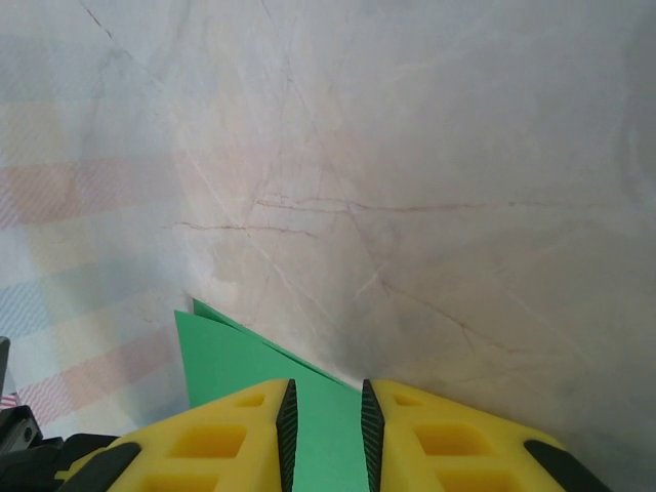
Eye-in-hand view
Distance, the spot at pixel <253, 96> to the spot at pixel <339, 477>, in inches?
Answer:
4.0 in
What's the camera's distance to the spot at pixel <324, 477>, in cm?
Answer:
11.6 cm
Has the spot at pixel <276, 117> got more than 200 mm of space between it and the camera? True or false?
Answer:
false
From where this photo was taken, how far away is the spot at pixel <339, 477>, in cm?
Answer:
11.1 cm
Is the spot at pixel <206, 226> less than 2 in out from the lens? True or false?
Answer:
false
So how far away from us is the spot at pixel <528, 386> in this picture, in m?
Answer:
0.068 m
